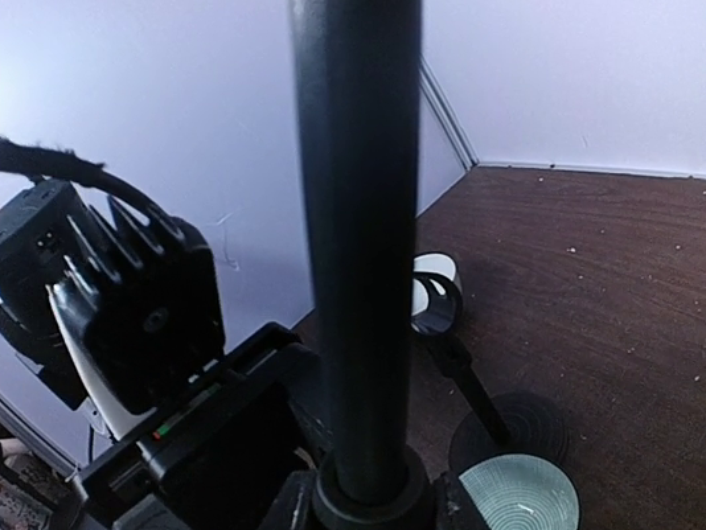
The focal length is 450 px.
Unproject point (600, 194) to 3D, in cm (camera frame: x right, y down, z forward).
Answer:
(35.4, -9.8, 56.8)

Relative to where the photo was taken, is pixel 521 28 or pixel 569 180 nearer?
pixel 521 28

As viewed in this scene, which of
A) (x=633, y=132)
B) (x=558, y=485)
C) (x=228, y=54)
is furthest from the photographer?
(x=228, y=54)

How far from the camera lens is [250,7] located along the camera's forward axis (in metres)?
0.680

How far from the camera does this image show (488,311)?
52.8cm

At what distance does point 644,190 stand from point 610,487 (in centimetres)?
41.2

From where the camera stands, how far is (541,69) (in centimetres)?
61.1

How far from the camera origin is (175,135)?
2.216ft

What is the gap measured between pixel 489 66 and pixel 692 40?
1.216 ft

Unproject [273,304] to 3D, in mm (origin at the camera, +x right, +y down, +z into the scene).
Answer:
(-145, 72, 804)

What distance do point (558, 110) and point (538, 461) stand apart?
1.850 ft

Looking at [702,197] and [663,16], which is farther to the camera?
[702,197]

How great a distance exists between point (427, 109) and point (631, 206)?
48.4 centimetres

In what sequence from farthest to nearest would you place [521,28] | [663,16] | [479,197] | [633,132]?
1. [479,197]
2. [521,28]
3. [633,132]
4. [663,16]

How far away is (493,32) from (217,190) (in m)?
0.527

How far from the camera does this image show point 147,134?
65.4 cm

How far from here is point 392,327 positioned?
1.96 inches

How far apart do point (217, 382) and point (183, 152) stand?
0.627 metres

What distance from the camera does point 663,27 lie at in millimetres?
397

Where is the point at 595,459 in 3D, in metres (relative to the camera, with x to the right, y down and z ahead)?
(0.196, 0.161, 0.306)

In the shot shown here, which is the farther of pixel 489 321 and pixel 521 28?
pixel 521 28

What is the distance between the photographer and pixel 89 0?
556 millimetres

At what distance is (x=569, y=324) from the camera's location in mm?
436
